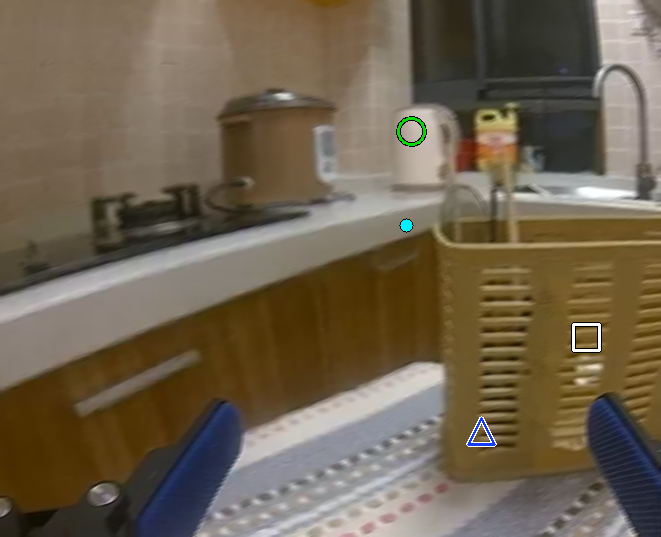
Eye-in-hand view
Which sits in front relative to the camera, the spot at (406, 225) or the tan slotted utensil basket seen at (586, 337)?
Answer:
tan slotted utensil basket seen at (586, 337)
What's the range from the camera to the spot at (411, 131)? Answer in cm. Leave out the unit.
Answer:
112.9
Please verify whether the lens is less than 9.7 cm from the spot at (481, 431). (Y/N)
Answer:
N.
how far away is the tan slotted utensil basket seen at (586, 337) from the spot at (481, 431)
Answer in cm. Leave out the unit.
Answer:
8.0
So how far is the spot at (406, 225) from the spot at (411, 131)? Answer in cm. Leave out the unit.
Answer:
50.7
